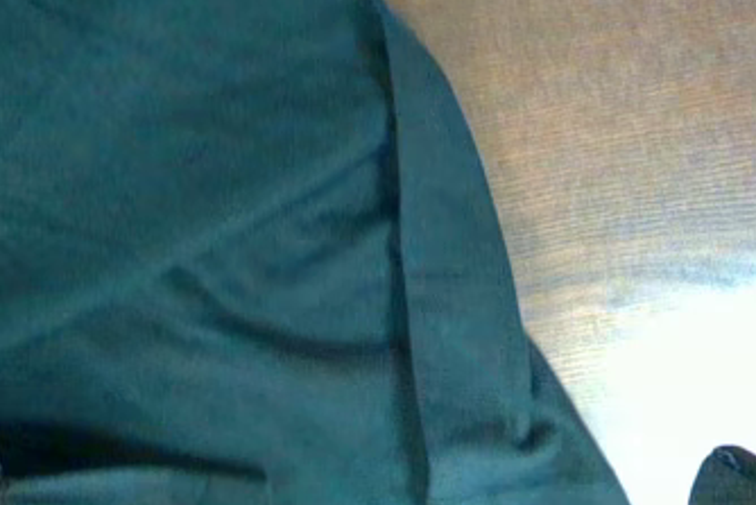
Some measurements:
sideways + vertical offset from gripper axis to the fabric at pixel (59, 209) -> left: 12.8 centimeters / down: 6.3 centimeters
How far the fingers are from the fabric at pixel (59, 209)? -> 26.4 centimeters
